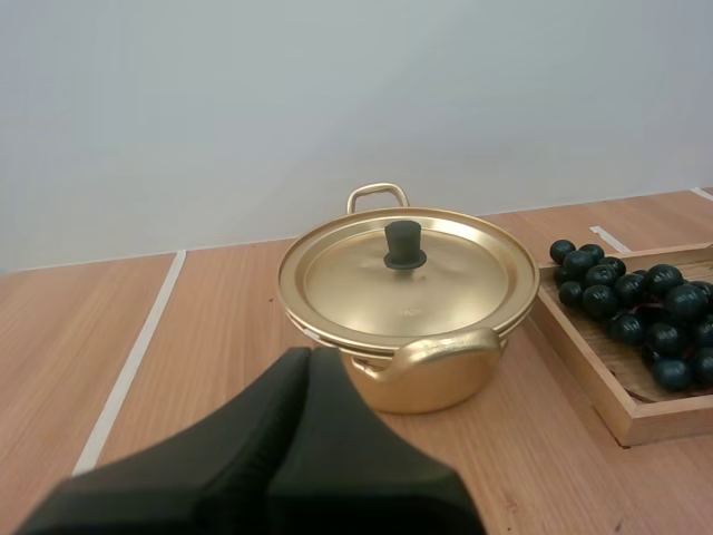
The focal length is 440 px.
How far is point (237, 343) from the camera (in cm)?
34.7
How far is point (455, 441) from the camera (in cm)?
25.6
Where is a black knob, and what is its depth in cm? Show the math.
Position in the image: (404, 244)
Endpoints: (404, 220), (404, 270)
Span in the image = 270 − 220 = 50 px
True span ≈ 3.2 cm
Depth = focal length × true span / span in the image = 440 × 3.2 / 50 = 28.2 cm
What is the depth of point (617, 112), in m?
0.462
